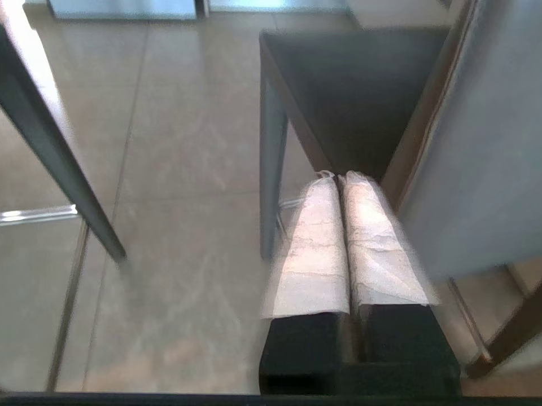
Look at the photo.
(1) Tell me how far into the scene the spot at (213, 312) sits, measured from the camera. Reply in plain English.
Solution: Looks like 0.832 metres.
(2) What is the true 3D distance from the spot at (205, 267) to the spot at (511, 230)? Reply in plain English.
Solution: Around 0.745 metres.
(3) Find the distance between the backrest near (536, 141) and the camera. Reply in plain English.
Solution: The depth is 0.191 metres.
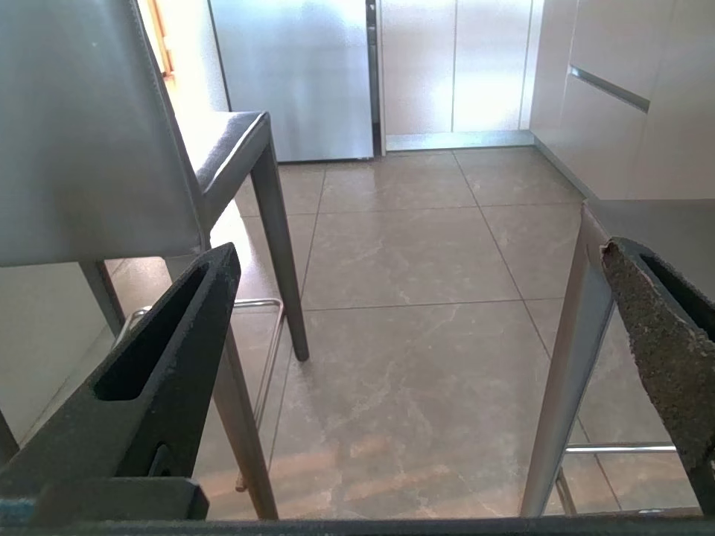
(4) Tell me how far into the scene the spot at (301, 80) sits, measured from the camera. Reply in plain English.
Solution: Looks like 2.066 metres.
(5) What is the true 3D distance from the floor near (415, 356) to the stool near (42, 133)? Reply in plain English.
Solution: Around 0.851 metres.
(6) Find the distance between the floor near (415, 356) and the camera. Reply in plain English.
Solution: The depth is 1.101 metres.
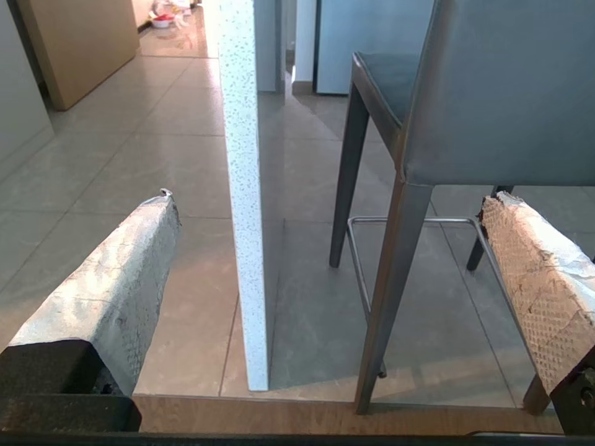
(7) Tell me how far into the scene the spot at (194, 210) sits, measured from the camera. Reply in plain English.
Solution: Looks like 1.297 metres.
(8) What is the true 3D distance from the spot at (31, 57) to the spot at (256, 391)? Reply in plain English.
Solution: Around 1.847 metres.
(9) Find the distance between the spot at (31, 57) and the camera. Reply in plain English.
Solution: The depth is 1.795 metres.
